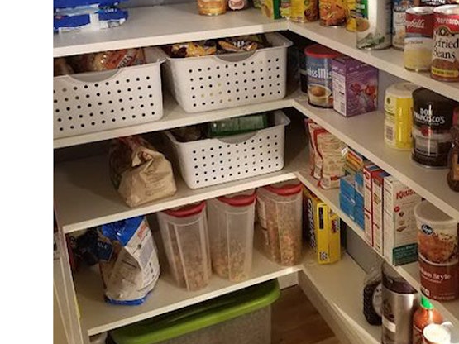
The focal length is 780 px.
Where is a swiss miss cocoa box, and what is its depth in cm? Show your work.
Position in the image: (399, 222)
Endpoints: (397, 179), (400, 263)
Size in the image = √((400 - 397)² + (263 - 179)²) = 84 px
Actual size ≈ 18.3 cm
Distance from the camera = focal length × actual size / size in the image = 780 × 18.3 / 84 = 169.9 cm
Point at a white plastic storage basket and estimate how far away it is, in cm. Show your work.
Position in the image: (229, 78)
Endpoints: (170, 88), (284, 67)
Size in the image = √((284 - 170)² + (88 - 67)²) = 116 px
Actual size ≈ 28.8 cm
Distance from the camera = focal length × actual size / size in the image = 780 × 28.8 / 116 = 193.7 cm
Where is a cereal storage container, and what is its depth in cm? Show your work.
Position in the image: (187, 244)
Endpoints: (181, 206), (193, 289)
Size in the image = √((193 - 181)² + (289 - 206)²) = 84 px
Actual size ≈ 22.7 cm
Distance from the camera = focal length × actual size / size in the image = 780 × 22.7 / 84 = 210.8 cm
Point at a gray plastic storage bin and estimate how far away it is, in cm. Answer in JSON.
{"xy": [198, 342], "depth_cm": 221.9}
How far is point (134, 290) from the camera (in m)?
2.035
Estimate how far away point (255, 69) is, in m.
1.960
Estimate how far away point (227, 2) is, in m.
1.981
